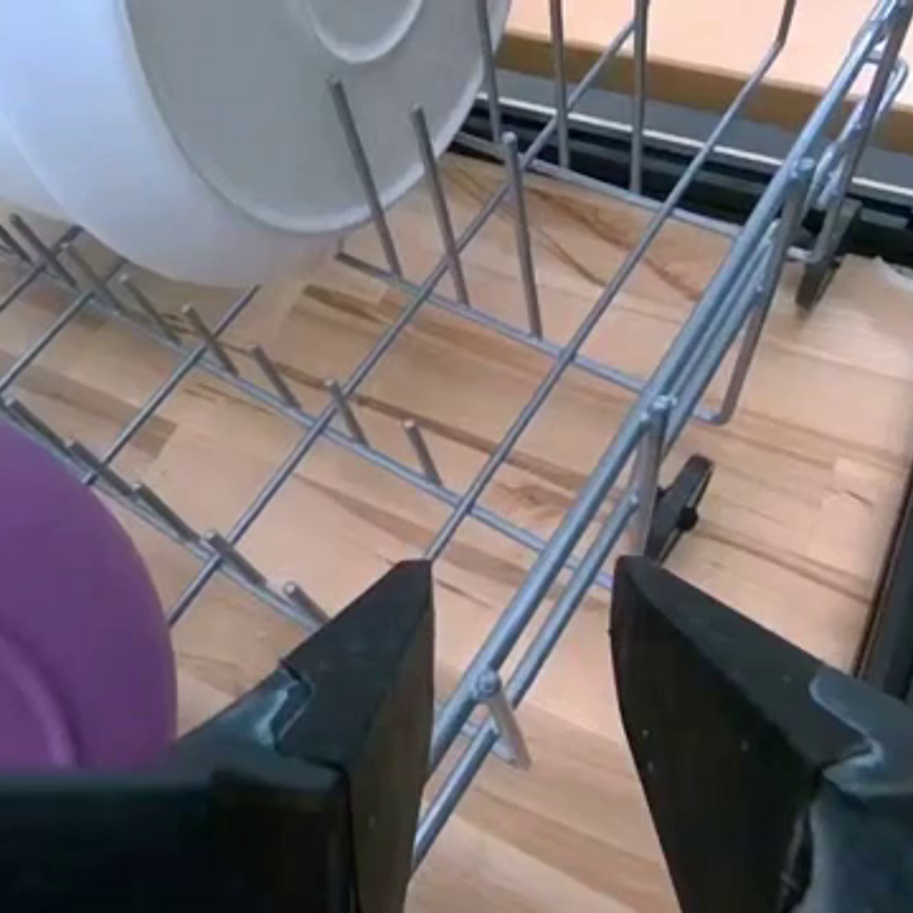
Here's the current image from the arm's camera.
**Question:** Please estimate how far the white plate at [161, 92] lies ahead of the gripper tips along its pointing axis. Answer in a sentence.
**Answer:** I'd say 11.8 centimetres.

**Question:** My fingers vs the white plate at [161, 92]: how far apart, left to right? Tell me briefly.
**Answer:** 8.2 centimetres left or so.

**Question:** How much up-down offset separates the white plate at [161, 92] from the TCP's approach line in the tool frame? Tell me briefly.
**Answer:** 6.8 centimetres up relative to the gripper axis.

